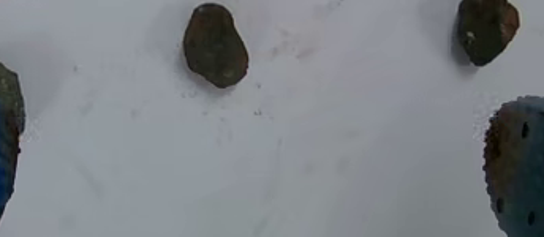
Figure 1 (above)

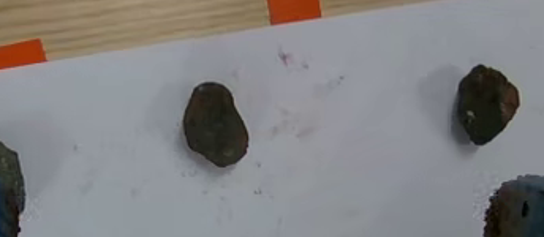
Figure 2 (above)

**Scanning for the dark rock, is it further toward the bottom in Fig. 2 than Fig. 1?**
yes

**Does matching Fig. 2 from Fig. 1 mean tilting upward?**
yes

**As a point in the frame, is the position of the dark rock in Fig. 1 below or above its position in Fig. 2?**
above

